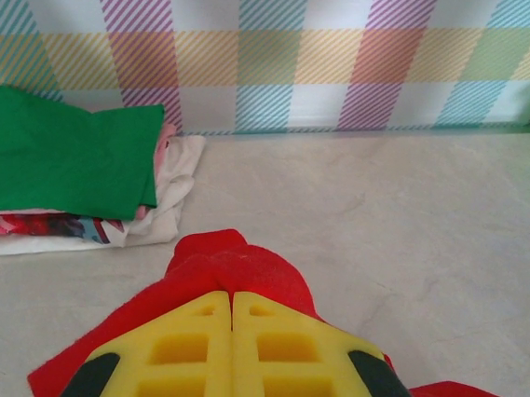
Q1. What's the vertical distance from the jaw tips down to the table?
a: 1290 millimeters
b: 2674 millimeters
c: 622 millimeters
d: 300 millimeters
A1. d

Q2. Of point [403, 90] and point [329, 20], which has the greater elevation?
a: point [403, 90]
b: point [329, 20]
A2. b

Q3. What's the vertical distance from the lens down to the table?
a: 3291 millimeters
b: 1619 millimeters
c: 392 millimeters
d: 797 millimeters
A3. c

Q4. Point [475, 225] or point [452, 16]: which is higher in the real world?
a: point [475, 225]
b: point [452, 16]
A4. b

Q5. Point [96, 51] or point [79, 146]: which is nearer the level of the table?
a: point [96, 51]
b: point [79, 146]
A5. b

